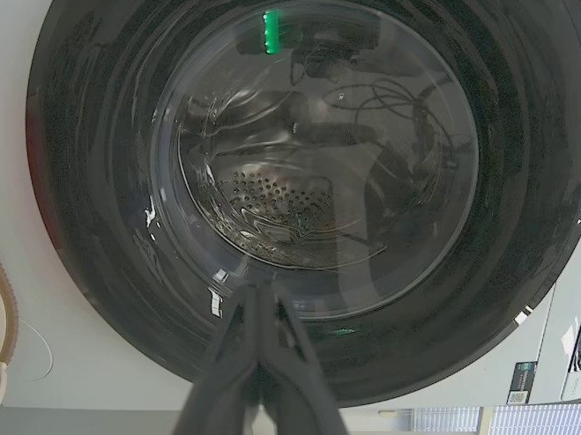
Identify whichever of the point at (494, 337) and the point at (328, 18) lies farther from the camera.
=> The point at (494, 337).
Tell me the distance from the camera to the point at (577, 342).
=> 17.1 inches.
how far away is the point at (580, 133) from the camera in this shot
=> 12.3 inches.
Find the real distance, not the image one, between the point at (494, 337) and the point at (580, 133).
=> 7.3 inches.
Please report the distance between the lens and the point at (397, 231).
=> 16.1 inches.
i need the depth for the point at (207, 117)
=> 14.9 inches.
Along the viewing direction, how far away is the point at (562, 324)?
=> 16.7 inches.
